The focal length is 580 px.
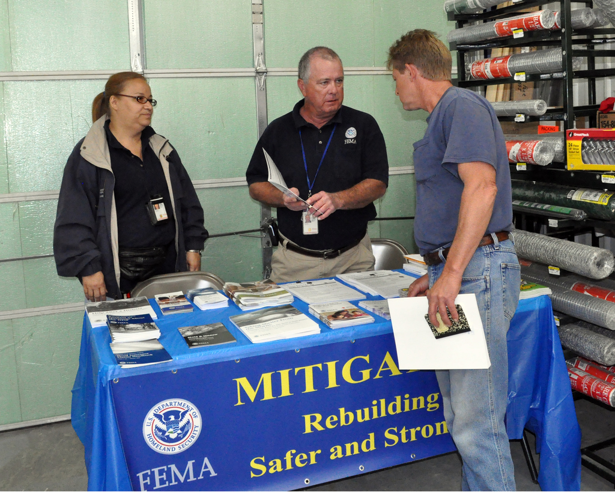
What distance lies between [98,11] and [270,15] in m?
0.98

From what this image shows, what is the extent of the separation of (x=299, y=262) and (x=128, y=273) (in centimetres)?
87

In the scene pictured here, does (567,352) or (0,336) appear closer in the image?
(567,352)

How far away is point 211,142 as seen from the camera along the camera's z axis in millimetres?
3510

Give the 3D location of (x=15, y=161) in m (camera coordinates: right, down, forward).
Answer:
(-1.58, -0.46, 3.16)

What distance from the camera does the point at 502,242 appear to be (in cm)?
188

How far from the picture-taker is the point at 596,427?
2949 millimetres

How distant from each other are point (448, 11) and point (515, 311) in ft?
5.46

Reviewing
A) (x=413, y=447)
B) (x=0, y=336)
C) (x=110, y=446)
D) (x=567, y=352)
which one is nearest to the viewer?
(x=110, y=446)

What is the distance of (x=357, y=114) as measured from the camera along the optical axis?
301 centimetres

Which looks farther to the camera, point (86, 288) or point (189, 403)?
point (86, 288)

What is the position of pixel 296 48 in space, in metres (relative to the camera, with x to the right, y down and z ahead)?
(-0.06, -1.21, 3.59)

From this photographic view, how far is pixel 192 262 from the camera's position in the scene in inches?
124

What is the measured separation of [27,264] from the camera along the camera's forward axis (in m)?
3.24

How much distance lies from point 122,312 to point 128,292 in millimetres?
876

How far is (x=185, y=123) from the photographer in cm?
344

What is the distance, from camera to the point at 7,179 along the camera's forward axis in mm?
3164

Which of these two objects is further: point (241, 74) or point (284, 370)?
point (241, 74)

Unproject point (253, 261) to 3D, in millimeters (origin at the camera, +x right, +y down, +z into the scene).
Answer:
(-341, 95, 3707)

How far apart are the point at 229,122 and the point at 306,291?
1491mm

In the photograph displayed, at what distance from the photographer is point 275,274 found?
308 centimetres

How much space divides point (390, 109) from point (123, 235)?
1.97m

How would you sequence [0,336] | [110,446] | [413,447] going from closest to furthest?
[110,446]
[413,447]
[0,336]
